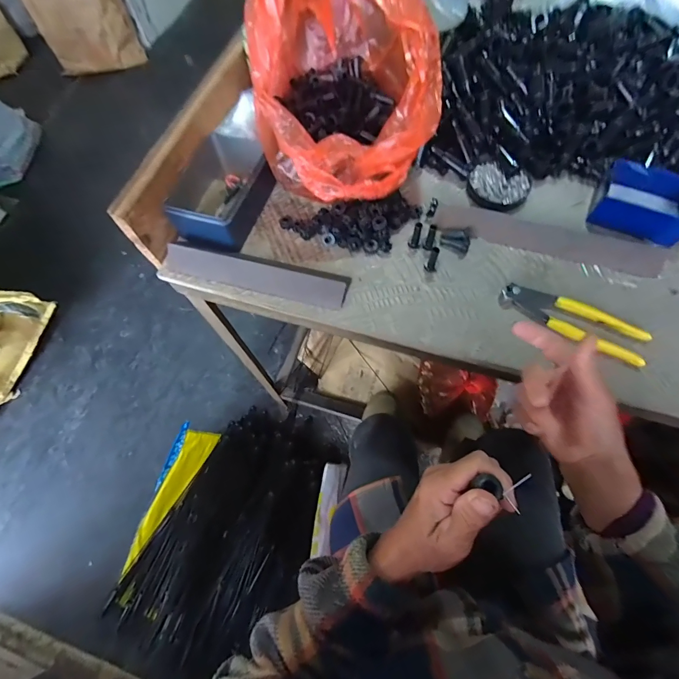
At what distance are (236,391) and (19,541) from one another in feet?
2.717

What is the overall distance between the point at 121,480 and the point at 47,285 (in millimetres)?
1322

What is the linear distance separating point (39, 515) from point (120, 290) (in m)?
0.904

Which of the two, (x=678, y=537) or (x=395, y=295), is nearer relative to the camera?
(x=678, y=537)

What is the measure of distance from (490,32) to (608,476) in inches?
24.67

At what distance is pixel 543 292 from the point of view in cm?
44.9

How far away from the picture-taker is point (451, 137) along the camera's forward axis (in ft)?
1.769

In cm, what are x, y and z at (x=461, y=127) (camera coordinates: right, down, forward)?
(18.0, -31.1, 53.4)

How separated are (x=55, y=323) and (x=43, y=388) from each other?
28.1cm

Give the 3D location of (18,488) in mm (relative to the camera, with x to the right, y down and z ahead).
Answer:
(-1092, 508, 1235)

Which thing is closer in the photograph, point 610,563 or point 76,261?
point 610,563

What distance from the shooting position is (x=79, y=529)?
3.838 feet

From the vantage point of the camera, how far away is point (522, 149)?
51.8cm

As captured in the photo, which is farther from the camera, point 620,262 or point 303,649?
point 620,262

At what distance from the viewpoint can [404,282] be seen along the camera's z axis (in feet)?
1.548

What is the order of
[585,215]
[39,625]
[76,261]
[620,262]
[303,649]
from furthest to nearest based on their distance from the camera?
[76,261] → [39,625] → [585,215] → [620,262] → [303,649]

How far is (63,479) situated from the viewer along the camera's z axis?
48.35 inches

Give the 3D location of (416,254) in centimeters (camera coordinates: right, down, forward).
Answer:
(10.3, -11.4, 48.6)

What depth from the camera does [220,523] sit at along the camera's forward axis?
0.997 metres

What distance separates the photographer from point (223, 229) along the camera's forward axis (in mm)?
467

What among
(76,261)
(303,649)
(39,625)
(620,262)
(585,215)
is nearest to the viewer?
(303,649)

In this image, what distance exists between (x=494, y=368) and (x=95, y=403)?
142.0 cm

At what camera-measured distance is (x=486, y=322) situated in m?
0.441
